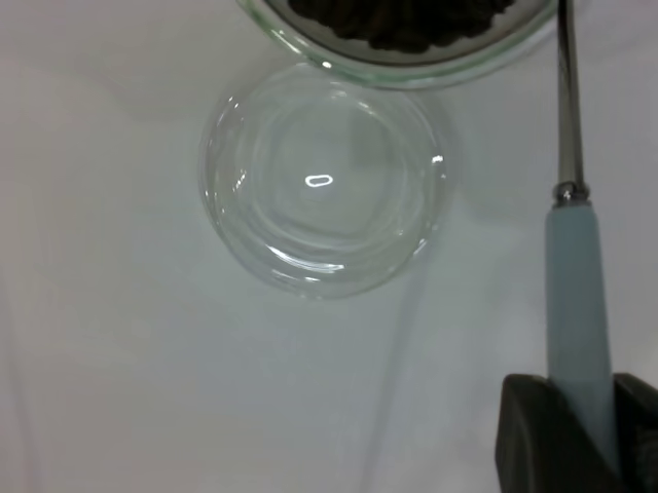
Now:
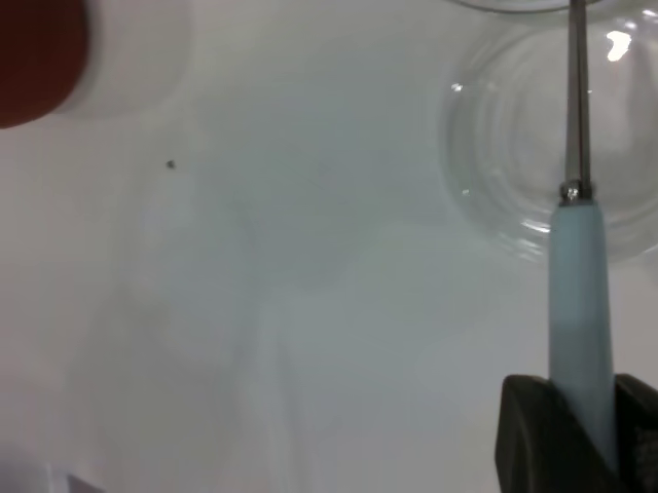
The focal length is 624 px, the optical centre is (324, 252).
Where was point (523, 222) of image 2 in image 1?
[275, 247]
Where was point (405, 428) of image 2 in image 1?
[160, 426]
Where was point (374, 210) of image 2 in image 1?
[131, 226]
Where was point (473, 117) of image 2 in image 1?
[231, 150]
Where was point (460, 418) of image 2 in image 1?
[213, 413]
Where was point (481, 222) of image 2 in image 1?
[237, 245]
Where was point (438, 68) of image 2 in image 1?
[197, 100]
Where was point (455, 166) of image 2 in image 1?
[214, 193]
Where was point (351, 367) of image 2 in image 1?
[104, 373]
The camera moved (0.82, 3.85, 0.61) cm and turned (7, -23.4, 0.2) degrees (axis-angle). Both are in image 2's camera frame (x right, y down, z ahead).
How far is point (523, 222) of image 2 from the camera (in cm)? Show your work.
Match in image 1: (275, 247)
Lens distortion: small
With the camera's turn undone = (275, 247) rotated by (-7, 23.4, -0.2) degrees = (539, 326)
Shift in y = 326 − 222 = 104 px
Pixels from centre = 326 − 252 = 74 px
Depth = (focal length × move down − pixels from centre × move ahead) / shift = (624 × 3.85 − 74 × 0.61) / 104 = (2402.4 − 45.14) / 104 = 2357.26 / 104 = 22.7 cm
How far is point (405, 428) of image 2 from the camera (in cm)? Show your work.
Match in image 1: (160, 426)
Lens distortion: small
With the camera's turn undone = (160, 426) rotated by (-7, 23.4, -0.2) degrees = (419, 508)
Shift in y = 508 − 428 = 80 px
Pixels from centre = 508 − 252 = 256 px
Depth = (focal length × move down − pixels from centre × move ahead) / shift = (624 × 3.85 − 256 × 0.61) / 80 = (2402.4 − 156.16) / 80 = 2246.24 / 80 = 28.1 cm
